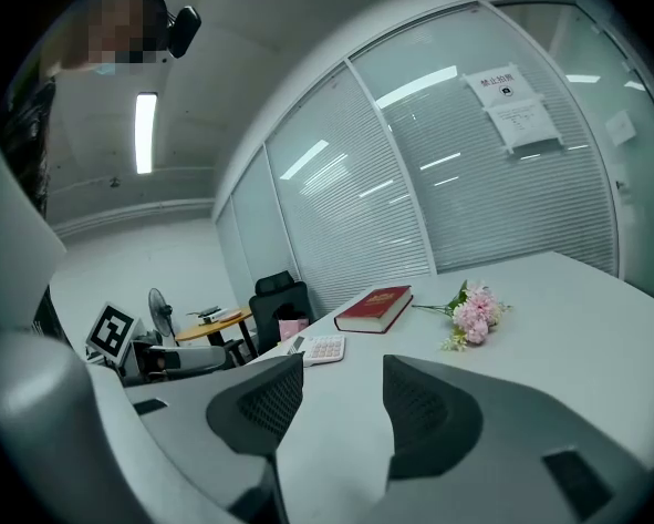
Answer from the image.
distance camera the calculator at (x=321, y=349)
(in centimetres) 39.4 cm.
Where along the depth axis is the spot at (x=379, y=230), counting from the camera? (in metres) 1.011 m.
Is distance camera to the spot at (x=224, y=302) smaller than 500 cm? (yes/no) Yes.
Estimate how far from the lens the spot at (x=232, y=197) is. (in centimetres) 235.5 cm.
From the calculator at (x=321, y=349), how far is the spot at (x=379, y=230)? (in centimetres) 82.0 cm.
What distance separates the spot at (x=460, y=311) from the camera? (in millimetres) 240 mm.
